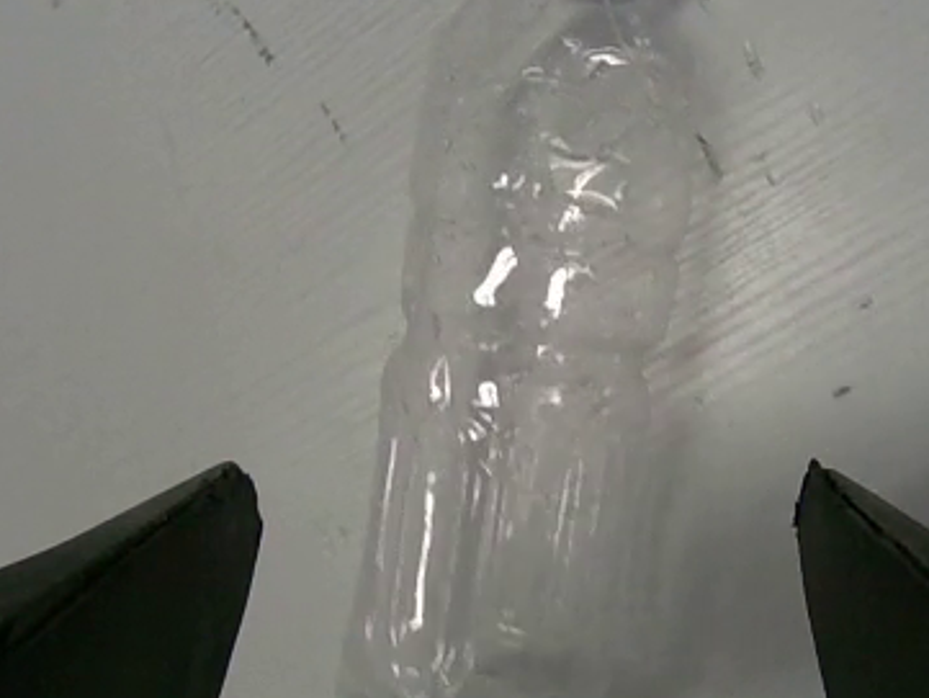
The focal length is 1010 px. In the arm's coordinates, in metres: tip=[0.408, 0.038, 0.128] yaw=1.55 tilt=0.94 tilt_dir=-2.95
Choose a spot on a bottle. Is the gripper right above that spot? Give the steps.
Bottle: pixel (554, 153)
Spot straight below the gripper: (666, 456)
Error right in the picture ≈ -0.027 m
Error up in the picture ≈ 0.076 m
Picture right, in the arm's axes = (cos(yaw), sin(yaw)) = (cos(1.55), sin(1.55)) = (0.021, 1.000)
Picture up, in the arm's axes = (-sin(yaw), cos(yaw)) = (-1.000, 0.021)
Move = error right × picture right + error up × picture up = -0.027 × (0.021, 1.000) + 0.076 × (-1.000, 0.021) = (-0.077, -0.025) m
Target = tip + move = (0.408, 0.038) + (-0.077, -0.025) = (0.331, 0.013) m
Length of the move = √((-0.077)² + (-0.025)²) = 0.081 m
Lined up (within 0.02 m)? 0.081 ≥ 0.02, so no
